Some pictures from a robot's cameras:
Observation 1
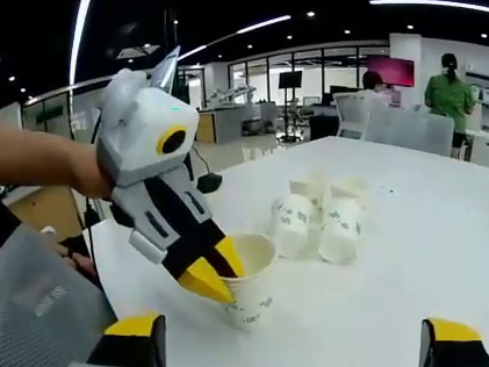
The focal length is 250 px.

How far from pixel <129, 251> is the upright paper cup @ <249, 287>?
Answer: 1.0ft
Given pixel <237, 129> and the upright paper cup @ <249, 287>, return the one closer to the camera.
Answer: the upright paper cup @ <249, 287>
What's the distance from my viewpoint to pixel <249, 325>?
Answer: 0.8ft
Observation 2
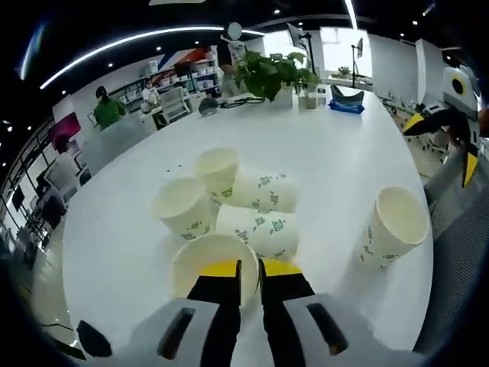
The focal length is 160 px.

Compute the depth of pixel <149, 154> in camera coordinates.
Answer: 1.8ft
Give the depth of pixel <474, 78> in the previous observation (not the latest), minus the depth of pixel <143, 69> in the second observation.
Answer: -1.8ft
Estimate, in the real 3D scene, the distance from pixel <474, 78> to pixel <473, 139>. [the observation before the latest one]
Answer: 9.3ft
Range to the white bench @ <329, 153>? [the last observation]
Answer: 1.1ft
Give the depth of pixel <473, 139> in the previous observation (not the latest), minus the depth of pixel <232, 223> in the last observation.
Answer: 5.0ft
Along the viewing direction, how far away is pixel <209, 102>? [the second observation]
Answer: 2.7ft
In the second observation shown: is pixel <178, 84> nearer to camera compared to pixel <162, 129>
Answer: no
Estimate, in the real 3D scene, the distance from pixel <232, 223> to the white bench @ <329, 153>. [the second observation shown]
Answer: 1.0ft
